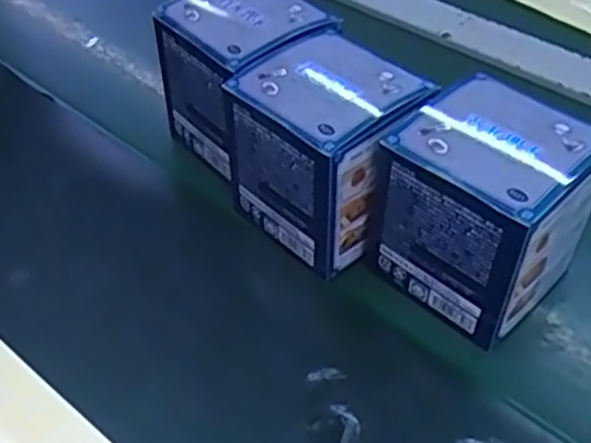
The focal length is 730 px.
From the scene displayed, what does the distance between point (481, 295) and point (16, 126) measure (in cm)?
32.9

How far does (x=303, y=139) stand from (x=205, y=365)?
0.13m

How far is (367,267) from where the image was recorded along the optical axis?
0.41 meters

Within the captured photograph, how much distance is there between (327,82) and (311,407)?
0.525 ft

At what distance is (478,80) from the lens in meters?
0.37

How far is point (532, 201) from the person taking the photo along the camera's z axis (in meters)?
0.32

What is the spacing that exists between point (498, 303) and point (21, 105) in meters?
0.34

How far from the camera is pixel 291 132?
35.4 centimetres

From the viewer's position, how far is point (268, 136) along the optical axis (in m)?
0.37

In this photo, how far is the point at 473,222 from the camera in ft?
1.08

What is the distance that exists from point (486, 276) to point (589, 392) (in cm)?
7.9

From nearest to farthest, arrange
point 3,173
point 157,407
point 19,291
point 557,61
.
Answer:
point 157,407
point 19,291
point 3,173
point 557,61

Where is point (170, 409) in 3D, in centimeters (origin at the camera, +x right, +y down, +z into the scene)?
(-6.3, 9.4, 36.5)

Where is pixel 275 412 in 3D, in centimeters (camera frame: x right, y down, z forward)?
(-1.0, 9.2, 35.1)

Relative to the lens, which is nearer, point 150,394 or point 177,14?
point 150,394

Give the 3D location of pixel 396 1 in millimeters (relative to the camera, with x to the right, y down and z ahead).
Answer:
(83, -180, 603)

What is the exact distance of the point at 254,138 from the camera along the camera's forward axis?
1.247ft

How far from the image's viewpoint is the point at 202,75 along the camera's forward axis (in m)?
0.41

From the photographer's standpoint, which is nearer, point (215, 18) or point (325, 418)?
point (325, 418)

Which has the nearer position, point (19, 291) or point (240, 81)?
point (240, 81)

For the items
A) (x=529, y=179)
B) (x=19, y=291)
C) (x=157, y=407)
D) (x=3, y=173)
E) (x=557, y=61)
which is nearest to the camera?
(x=529, y=179)

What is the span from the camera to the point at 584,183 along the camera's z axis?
33.7 centimetres

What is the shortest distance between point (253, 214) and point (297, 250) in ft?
0.12
